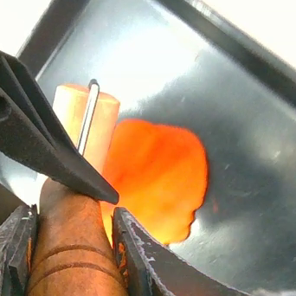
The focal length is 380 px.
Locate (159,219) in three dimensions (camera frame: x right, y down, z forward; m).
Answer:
(0.007, 0.050, 0.264)

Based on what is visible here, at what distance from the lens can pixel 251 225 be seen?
24.2 cm

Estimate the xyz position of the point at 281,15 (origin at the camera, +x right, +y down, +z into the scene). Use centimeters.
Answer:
(8.0, -8.1, 24.8)

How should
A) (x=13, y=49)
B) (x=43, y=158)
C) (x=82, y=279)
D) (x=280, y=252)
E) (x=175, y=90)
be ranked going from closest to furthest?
(x=82, y=279) → (x=43, y=158) → (x=280, y=252) → (x=175, y=90) → (x=13, y=49)

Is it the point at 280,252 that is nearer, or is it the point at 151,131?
the point at 280,252

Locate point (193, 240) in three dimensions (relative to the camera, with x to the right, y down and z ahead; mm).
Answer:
(29, 62, 256)

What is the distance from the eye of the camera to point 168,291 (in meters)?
0.071

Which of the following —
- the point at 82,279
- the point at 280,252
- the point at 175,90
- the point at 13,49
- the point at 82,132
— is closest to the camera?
the point at 82,279

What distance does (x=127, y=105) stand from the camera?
288 millimetres

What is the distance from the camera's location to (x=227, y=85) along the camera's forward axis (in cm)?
25.7

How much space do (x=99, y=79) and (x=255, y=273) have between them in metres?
0.179

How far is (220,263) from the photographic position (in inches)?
9.73

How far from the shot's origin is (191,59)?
270 mm

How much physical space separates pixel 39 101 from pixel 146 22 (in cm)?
15.5

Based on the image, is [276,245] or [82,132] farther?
[276,245]

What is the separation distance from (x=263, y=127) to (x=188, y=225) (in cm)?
7.8

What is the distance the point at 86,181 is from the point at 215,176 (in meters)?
0.125

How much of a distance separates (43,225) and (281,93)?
0.563 feet

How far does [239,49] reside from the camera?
0.244 metres

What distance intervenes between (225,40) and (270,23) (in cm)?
2.8

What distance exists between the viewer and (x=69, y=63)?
31.7 centimetres

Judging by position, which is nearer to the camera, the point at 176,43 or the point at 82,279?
the point at 82,279

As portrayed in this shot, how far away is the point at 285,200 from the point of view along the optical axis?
235 mm
